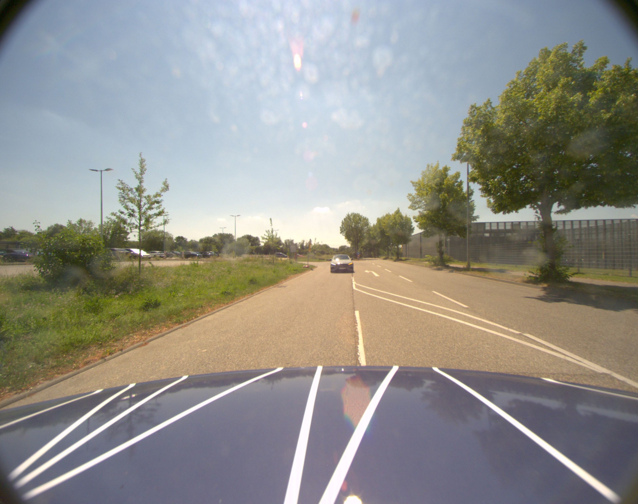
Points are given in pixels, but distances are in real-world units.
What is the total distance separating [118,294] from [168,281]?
6.46 ft

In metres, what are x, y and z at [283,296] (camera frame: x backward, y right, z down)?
(-8.79, -1.44, 1.66)

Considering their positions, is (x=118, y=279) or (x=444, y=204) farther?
(x=444, y=204)

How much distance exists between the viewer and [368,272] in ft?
61.7

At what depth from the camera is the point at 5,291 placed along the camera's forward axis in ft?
18.9

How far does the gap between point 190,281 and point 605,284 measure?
59.4 ft

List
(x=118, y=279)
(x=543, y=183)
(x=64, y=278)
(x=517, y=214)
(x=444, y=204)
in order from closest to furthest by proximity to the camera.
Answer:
(x=64, y=278)
(x=118, y=279)
(x=543, y=183)
(x=517, y=214)
(x=444, y=204)

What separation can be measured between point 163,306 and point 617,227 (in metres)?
67.5

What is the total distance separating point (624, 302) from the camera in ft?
20.2

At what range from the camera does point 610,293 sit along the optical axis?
291 inches

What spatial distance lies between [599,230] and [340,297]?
59.6 metres

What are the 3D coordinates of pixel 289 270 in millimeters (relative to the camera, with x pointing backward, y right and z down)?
(-17660, -2464, 1287)

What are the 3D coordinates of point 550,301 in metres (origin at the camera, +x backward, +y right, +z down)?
(-7.08, 7.27, 1.47)

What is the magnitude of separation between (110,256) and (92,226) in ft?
209

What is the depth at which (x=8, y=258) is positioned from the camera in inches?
750

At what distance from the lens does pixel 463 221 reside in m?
17.2

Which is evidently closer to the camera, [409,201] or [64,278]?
[64,278]

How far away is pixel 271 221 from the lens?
73.0 ft

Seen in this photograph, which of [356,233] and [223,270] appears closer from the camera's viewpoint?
[223,270]

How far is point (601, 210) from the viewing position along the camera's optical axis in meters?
8.27

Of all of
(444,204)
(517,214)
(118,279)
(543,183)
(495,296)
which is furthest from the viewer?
(444,204)

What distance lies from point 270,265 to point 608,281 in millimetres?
21125

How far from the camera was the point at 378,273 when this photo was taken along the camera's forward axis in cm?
1736
